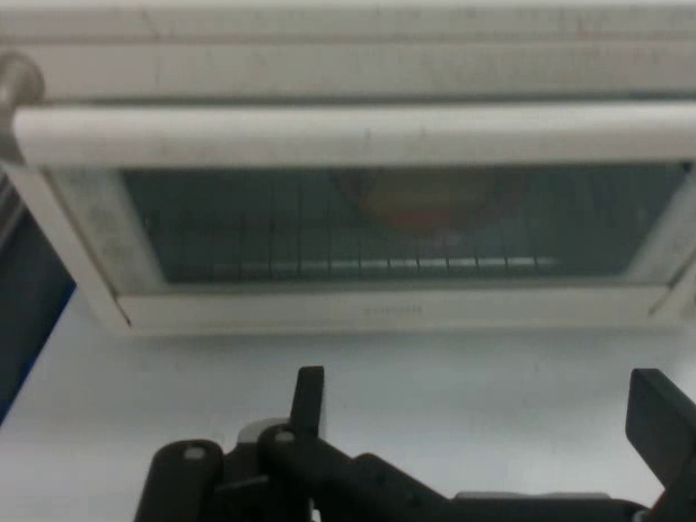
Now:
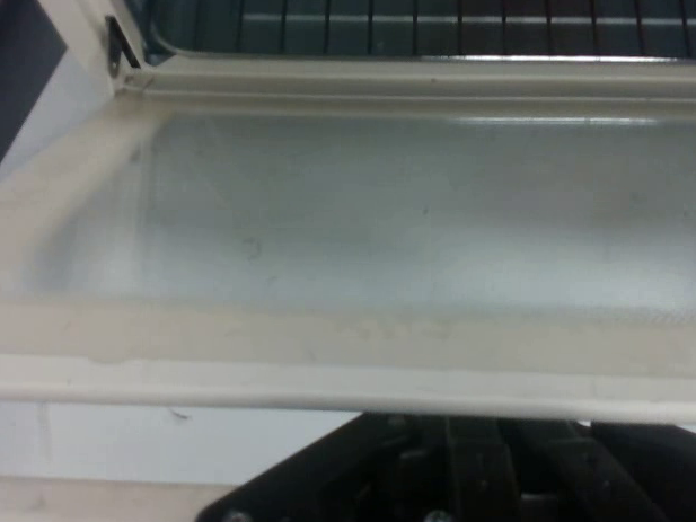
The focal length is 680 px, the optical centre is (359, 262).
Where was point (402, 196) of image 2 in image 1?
[330, 386]
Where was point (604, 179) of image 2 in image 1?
[471, 368]
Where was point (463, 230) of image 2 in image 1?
[375, 410]
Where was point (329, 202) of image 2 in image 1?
[278, 393]
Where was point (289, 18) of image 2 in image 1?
[246, 262]
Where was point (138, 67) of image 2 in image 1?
[141, 309]
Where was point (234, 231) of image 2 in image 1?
[207, 420]
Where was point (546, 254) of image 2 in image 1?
[434, 425]
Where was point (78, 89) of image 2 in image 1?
[89, 317]
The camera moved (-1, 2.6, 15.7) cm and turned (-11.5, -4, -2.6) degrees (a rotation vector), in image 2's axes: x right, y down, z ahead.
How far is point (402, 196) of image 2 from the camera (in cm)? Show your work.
Match in image 1: (330, 386)
Lens distortion: small
Corrected for the turn = (330, 386) rotated by (11.5, 4, 2.6) degrees = (375, 248)
Parallax in y = 248 − 196 = 52 px
Pixels from centre = 248 − 262 = -14 px
Depth = (focal length × move down − pixels from centre × move ahead) / parallax = (680 × 2.6 − (-14) × 15.7) / 52 = (1768 − (-219.8)) / 52 = 1987.8 / 52 = 38.2 cm
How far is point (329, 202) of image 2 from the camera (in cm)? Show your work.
Match in image 1: (278, 393)
Lens distortion: small
Corrected for the turn = (278, 393) rotated by (11.5, 4, 2.6) degrees = (324, 252)
Parallax in y = 252 − 202 = 50 px
Pixels from centre = 252 − 262 = -10 px
Depth = (focal length × move down − pixels from centre × move ahead) / parallax = (680 × 2.6 − (-10) × 15.7) / 50 = (1768 − (-157)) / 50 = 1925 / 50 = 38.5 cm
